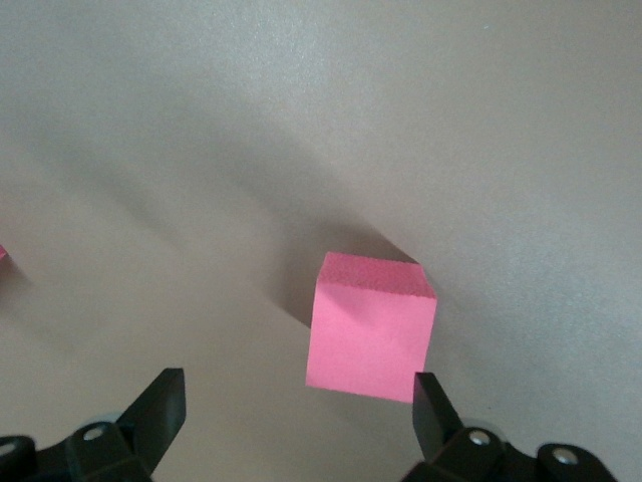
Q1. Fingertips to the pink block at (375, 305): how far? Give it in centimetres. Answer in JSON.
A1. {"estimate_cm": 5.6}

